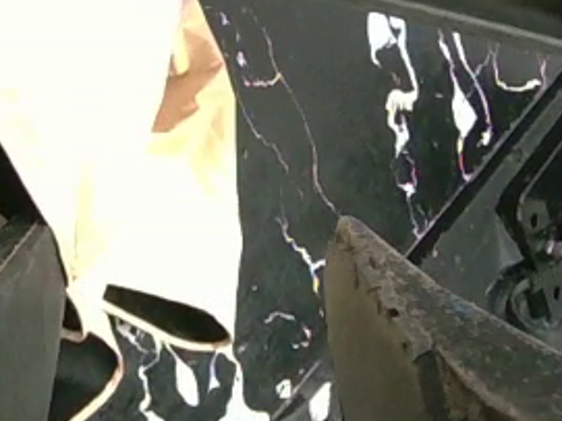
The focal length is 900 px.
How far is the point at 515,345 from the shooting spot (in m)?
0.098

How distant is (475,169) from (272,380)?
0.440 feet

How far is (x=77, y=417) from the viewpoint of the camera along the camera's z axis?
21.9 cm

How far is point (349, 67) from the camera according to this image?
30.6 cm

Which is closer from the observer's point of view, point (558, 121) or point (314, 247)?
point (314, 247)

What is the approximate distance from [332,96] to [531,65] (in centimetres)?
13.6

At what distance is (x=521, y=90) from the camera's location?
0.393 meters

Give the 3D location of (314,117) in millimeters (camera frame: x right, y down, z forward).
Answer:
(10, -31, 296)

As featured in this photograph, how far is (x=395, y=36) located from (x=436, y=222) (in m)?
0.075

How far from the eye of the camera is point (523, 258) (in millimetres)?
400

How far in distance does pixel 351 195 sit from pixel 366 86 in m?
0.039

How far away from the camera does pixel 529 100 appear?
39.7 centimetres

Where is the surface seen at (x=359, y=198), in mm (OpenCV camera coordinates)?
(27, -5, 316)

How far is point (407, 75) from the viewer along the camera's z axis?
33.1 centimetres

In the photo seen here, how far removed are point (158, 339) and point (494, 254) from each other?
7.13 inches

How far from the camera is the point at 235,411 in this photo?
27.8 centimetres

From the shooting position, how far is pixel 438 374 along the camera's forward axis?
0.088 metres

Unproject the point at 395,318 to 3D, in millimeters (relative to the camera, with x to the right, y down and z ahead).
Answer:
(12, 12, 102)

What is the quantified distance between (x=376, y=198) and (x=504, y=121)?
0.092 metres
